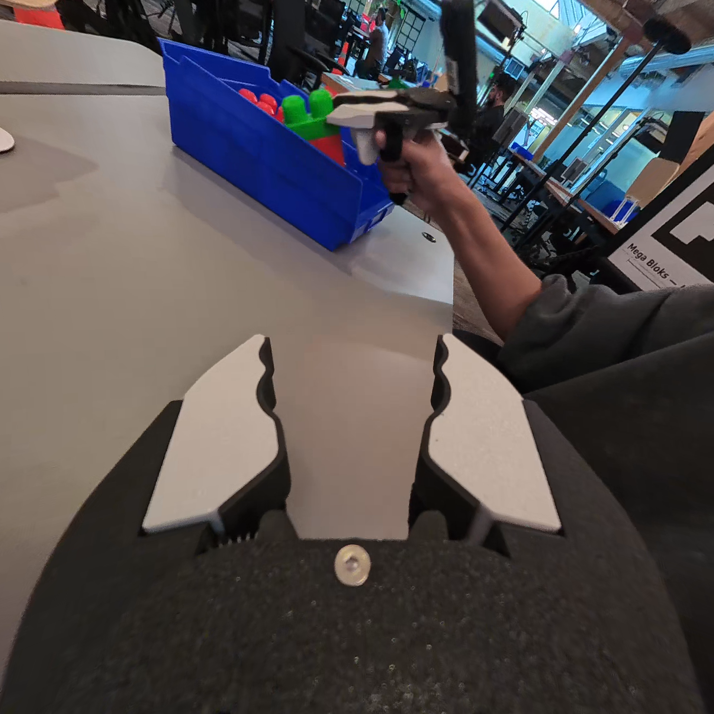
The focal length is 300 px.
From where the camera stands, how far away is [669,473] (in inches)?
9.12

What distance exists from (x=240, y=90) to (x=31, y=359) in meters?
0.45

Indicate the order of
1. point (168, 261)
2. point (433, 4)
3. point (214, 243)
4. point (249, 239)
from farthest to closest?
1. point (433, 4)
2. point (249, 239)
3. point (214, 243)
4. point (168, 261)

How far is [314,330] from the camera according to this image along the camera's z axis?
305 millimetres

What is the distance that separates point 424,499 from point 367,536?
152 mm

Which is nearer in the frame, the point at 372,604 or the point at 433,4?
the point at 372,604

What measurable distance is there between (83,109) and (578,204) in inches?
124.06

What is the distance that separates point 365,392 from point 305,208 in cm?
26.1

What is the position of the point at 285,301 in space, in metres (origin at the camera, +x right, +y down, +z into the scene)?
(-0.075, -0.059, 0.313)

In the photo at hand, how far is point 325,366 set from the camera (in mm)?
281

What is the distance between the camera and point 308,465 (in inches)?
8.45

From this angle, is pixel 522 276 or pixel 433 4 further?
pixel 433 4

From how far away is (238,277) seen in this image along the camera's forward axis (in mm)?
305

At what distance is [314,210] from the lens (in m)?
0.39

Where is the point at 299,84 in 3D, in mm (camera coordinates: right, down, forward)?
(-552, -2637, 2896)

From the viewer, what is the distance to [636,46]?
15.535 feet

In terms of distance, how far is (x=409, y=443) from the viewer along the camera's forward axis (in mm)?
268
